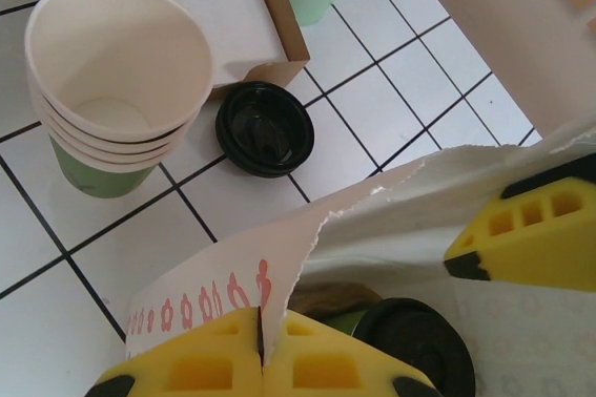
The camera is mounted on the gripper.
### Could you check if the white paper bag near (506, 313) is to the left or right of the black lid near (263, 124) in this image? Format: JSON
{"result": "right"}

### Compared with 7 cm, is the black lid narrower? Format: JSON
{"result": false}

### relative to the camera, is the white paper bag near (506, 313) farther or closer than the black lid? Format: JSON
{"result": "closer"}

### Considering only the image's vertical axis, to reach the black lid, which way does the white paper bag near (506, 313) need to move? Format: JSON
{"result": "up"}

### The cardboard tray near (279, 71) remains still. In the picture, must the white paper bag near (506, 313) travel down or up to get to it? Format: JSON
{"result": "up"}

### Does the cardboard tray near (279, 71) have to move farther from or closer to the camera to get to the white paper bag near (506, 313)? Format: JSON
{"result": "closer"}

